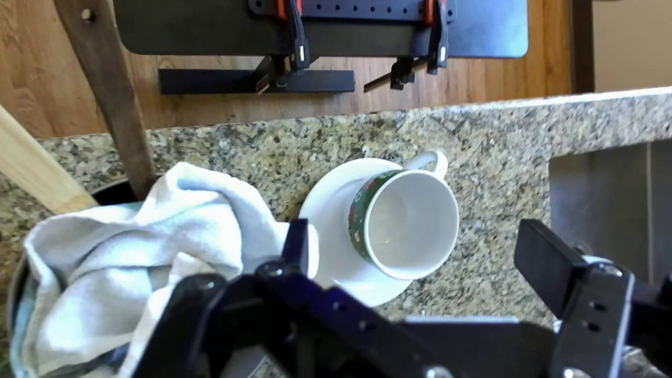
[INFO] the spot at pixel (213, 132) depth from viewpoint: 42.0 centimetres
[INFO] the spot at pixel (69, 116) depth from viewpoint: 111.0 centimetres
[INFO] the spot at pixel (613, 189) depth from viewpoint: 69.4 centimetres
[INFO] the spot at pixel (480, 112) depth from viewpoint: 55.4 centimetres
